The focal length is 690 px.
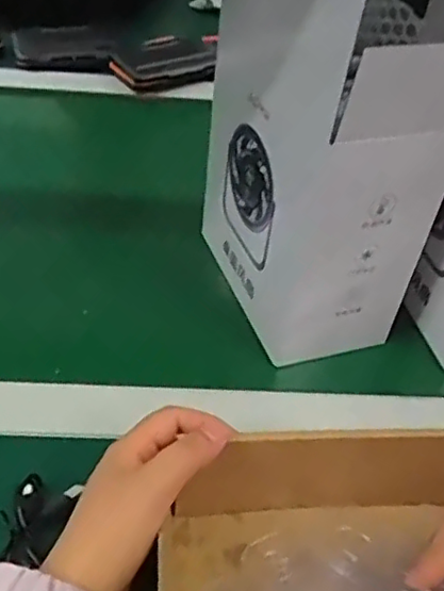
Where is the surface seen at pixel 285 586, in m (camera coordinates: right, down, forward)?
(0.035, 0.160, 0.379)

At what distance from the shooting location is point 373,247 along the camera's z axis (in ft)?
1.46

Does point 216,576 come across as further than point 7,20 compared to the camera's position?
No

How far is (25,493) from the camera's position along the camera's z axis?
1.306 ft

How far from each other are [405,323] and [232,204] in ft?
0.55

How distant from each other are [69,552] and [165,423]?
0.271 ft

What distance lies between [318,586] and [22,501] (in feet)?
0.57

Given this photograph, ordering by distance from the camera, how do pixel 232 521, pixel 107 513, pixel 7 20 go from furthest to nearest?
pixel 7 20 > pixel 232 521 > pixel 107 513

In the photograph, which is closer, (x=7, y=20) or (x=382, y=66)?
(x=382, y=66)

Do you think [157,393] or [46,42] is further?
[46,42]

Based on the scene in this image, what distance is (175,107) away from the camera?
712 mm

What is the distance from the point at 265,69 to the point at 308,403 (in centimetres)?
22.5

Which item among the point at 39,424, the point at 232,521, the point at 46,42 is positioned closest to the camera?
the point at 232,521

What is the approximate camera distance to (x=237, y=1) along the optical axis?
457 mm

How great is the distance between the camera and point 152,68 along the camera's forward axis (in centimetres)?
80.1

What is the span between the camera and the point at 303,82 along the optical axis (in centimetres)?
41.3

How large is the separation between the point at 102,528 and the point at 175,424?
0.234ft

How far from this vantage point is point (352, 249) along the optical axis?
0.46 metres

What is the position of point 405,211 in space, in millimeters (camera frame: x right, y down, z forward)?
(114, -52, 434)

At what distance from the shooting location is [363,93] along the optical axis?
37.0 centimetres

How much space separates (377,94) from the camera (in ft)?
1.20

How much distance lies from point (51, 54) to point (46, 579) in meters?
0.67

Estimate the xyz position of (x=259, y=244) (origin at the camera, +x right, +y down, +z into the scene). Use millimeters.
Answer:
(26, -36, 493)
